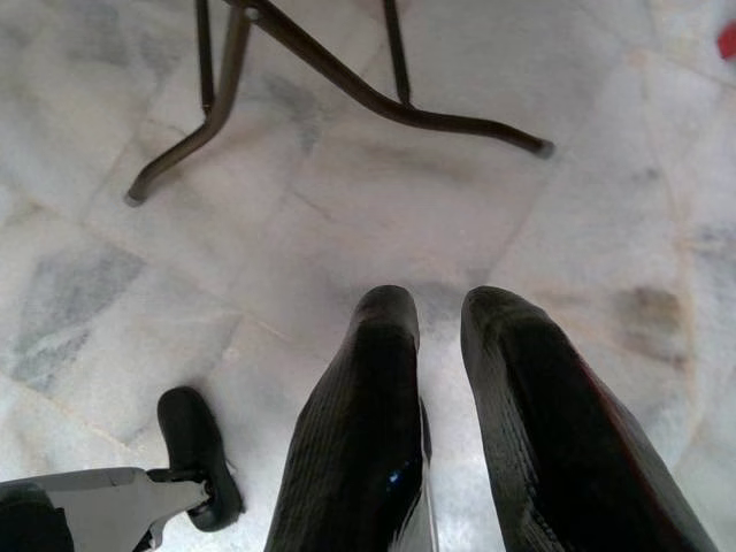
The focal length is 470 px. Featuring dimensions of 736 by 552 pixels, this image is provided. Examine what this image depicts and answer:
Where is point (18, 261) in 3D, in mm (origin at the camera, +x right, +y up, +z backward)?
(-569, 14, -744)

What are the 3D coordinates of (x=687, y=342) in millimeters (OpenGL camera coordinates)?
(440, -100, -639)

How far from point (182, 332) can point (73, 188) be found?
1.050ft

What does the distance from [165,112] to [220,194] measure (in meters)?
0.187

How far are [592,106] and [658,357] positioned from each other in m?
0.382

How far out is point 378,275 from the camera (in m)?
0.684

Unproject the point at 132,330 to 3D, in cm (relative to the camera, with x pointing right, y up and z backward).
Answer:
(-36.1, -9.2, -70.1)

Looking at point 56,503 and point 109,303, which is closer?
point 56,503

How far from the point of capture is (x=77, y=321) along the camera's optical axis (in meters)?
0.713

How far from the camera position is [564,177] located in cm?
68.8

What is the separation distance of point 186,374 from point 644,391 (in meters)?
0.649

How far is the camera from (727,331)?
63.7cm

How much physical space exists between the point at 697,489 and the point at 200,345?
70.9cm

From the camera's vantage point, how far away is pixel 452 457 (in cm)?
63.2

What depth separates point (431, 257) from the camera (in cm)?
68.3

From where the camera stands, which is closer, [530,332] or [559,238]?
[530,332]

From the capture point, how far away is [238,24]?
0.408 metres

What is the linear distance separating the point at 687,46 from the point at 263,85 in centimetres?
66.5

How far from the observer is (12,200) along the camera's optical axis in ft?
2.528

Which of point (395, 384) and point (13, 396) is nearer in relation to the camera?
point (395, 384)

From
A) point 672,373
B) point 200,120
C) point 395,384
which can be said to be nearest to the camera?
point 395,384

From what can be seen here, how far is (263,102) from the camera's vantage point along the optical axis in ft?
2.449

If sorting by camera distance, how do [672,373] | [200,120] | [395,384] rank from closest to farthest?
[395,384] → [672,373] → [200,120]
